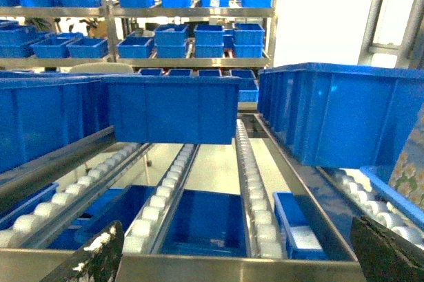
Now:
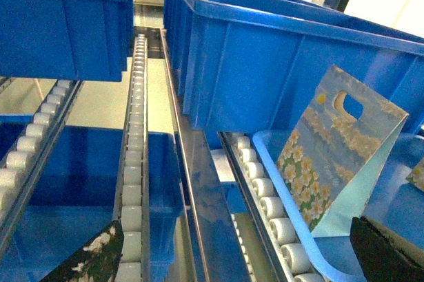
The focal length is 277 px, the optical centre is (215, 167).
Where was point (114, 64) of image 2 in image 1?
[227, 131]
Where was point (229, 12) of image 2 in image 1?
[333, 67]
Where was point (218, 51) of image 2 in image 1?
[325, 97]
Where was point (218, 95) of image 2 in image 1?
[325, 133]
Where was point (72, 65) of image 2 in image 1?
[197, 132]
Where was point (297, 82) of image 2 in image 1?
[396, 119]
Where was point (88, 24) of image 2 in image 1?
[213, 101]
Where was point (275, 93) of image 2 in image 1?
[376, 129]
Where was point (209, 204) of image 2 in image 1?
[332, 206]
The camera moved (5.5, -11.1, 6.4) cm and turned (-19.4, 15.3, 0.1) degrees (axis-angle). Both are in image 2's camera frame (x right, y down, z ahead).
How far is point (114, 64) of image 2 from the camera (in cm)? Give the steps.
Same point in image 1: (227, 131)
Lens distortion: small
Without the rotation = (227, 131) rotated by (19.4, -15.3, -0.1) degrees = (148, 24)
Shift in y = 24 - 64 = -40 px
Pixels from centre = 24 - 167 = -143 px
Depth = (focal length · move down - pixels from centre · move ahead) / shift = (277 · (-11.1) - (-143) · 6.4) / (-40) = (-3074.7 - (-915.2)) / (-40) = -2159.5 / (-40) = 54.0 cm
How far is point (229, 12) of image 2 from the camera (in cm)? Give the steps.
Same point in image 1: (333, 67)
Lens distortion: small
Without the rotation = (333, 67) rotated by (19.4, -15.3, -0.1) degrees = (267, -45)
Shift in y = -45 - 12 = -57 px
Pixels from centre = -45 - 167 = -212 px
Depth = (focal length · move down - pixels from centre · move ahead) / shift = (277 · (-11.1) - (-212) · 6.4) / (-57) = (-3074.7 - (-1356.8)) / (-57) = -1717.9 / (-57) = 30.1 cm
